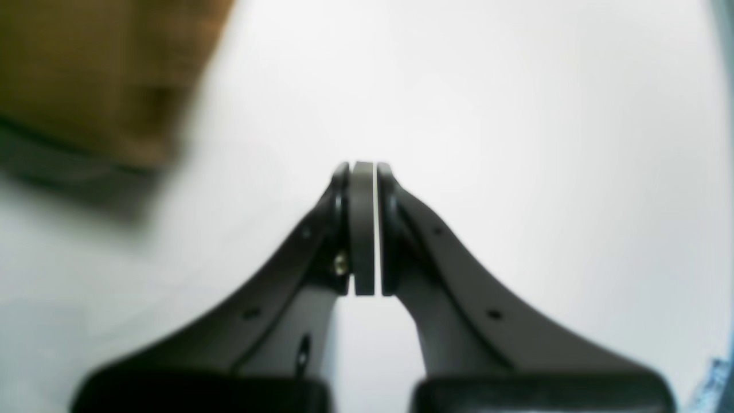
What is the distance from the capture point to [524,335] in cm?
5.3

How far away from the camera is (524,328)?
5.5 cm

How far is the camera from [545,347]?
0.051m

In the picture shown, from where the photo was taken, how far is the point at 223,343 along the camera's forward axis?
52mm

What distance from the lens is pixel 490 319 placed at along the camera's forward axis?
0.184 ft

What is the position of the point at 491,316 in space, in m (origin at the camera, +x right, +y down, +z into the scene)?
(0.023, 0.020, 0.058)

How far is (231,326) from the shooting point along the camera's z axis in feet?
0.183

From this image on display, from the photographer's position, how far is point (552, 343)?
5.2 centimetres

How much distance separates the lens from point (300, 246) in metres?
0.080
